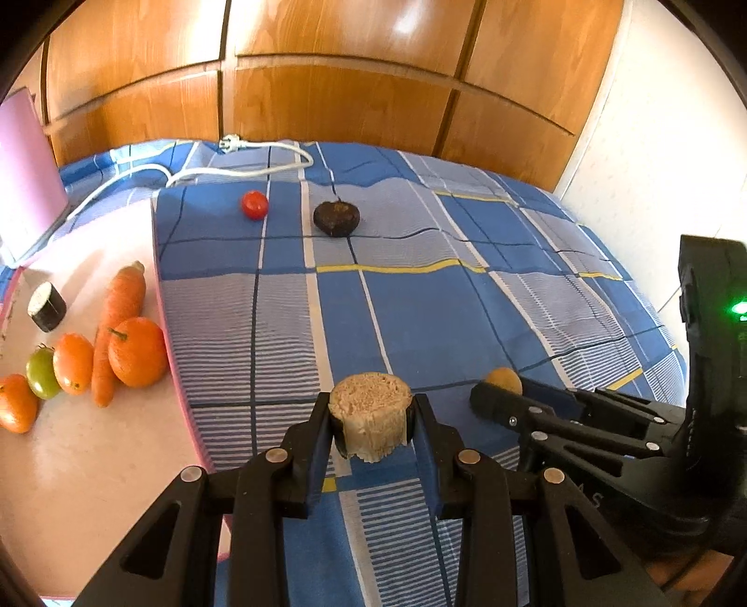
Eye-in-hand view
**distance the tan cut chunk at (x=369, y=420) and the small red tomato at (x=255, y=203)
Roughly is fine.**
23cm.

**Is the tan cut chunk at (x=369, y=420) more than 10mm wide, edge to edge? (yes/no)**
Yes.

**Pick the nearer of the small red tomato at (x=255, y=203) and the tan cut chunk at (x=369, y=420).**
The tan cut chunk.

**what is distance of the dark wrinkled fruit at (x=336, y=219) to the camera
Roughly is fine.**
24cm.

